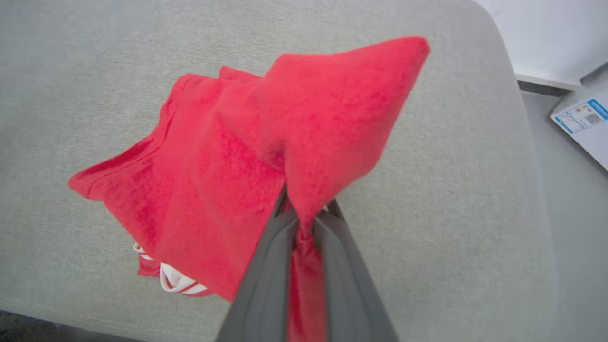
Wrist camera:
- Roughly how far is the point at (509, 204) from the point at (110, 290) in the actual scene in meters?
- Estimated: 0.406 m.
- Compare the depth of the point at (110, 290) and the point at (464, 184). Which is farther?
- That would be the point at (464, 184).
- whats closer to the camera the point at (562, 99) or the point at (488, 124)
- The point at (488, 124) is nearer the lens.
